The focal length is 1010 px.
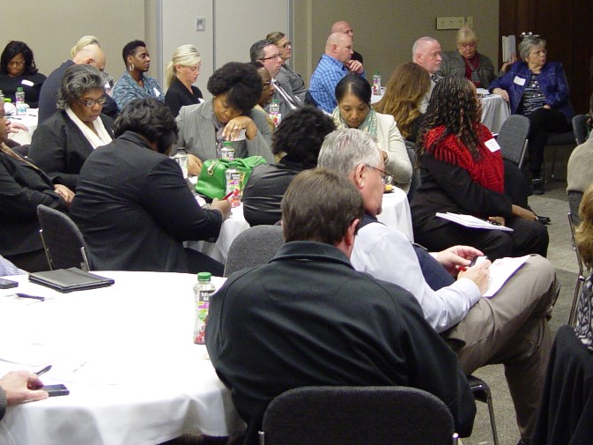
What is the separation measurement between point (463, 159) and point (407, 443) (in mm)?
2962

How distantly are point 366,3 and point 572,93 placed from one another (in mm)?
3218

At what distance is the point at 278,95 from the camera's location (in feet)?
26.7

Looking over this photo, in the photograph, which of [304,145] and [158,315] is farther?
[304,145]

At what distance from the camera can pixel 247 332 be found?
7.65ft

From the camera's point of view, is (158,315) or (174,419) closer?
(174,419)

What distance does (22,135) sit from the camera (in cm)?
744

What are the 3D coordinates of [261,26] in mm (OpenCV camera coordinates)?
(-404, -2232, 11556)

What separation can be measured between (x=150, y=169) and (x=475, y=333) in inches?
64.9

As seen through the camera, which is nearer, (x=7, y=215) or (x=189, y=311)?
(x=189, y=311)

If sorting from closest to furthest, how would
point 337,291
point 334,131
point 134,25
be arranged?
point 337,291 < point 334,131 < point 134,25

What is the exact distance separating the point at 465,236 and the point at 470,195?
207 mm

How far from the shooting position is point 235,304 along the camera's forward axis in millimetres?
2348

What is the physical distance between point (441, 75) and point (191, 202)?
22.6ft

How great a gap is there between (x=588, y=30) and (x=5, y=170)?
35.3 ft

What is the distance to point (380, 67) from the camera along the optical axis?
41.5ft

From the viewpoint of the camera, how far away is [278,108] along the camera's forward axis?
7.87 meters

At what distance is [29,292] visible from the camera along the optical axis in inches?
127

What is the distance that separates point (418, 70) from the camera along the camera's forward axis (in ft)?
21.0

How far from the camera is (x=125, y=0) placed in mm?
10571

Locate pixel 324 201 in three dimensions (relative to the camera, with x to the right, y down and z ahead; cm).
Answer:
(7, -5, 243)

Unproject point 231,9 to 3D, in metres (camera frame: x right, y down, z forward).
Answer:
(-0.73, -2.38, 11.29)

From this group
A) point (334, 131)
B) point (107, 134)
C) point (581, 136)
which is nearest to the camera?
point (334, 131)
